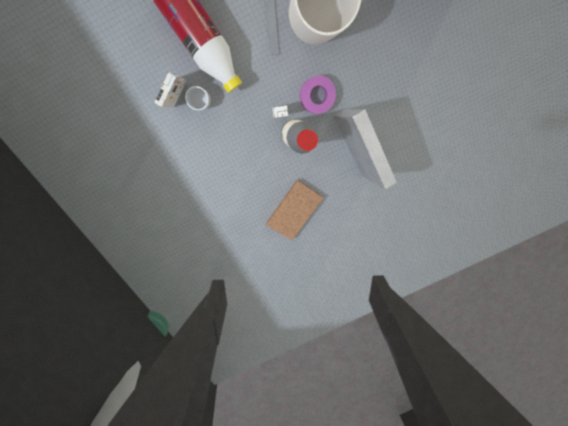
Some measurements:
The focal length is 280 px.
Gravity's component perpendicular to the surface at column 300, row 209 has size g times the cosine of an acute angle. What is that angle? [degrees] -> about 0°
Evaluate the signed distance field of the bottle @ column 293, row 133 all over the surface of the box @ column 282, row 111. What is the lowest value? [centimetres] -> about 1.2cm
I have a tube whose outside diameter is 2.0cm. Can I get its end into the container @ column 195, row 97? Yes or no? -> yes
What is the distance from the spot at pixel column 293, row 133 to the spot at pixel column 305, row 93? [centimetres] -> about 11.7cm
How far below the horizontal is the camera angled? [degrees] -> about 69°
